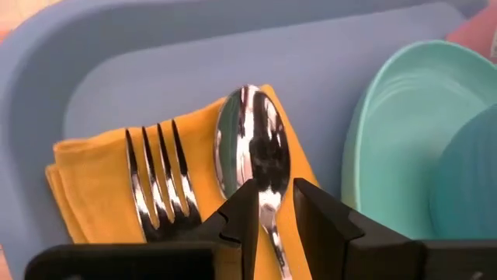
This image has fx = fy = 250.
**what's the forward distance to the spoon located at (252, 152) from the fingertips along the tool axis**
1.5 cm

